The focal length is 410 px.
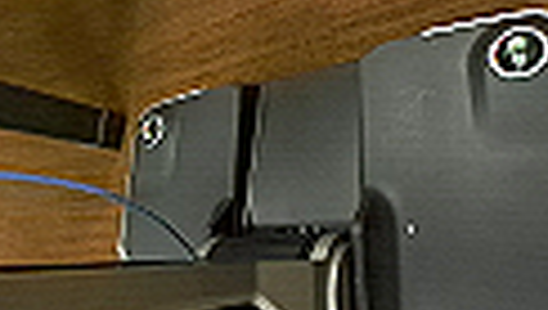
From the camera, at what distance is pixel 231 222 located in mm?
570

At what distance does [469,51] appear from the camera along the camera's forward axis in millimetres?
445

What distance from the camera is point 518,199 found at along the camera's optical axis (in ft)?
1.296

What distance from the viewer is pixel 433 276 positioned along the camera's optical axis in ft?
1.360

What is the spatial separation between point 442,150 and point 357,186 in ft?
0.375

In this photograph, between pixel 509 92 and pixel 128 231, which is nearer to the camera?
pixel 509 92

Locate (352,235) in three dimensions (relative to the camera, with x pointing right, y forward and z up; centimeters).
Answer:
(8.2, 42.0, -8.5)

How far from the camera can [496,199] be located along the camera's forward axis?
0.405 meters

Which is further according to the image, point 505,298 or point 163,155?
point 163,155

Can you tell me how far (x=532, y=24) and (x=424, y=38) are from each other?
11.0cm

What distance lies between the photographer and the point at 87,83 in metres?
1.024

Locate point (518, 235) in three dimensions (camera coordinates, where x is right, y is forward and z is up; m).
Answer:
(0.241, 0.389, -0.080)

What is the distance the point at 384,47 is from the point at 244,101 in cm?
22.5

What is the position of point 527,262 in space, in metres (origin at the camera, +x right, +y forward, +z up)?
(0.245, 0.379, -0.104)

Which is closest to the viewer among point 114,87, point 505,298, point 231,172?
point 505,298

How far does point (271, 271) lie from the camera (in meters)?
0.344

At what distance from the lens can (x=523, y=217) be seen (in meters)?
0.390

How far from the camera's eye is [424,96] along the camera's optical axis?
46.0 cm

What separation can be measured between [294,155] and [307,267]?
0.234 meters

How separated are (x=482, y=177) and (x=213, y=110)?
0.395 m

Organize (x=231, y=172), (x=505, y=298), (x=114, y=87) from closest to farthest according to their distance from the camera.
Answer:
(x=505, y=298), (x=231, y=172), (x=114, y=87)

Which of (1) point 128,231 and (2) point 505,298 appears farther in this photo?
(1) point 128,231

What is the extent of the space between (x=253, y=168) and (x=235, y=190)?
4.7 centimetres
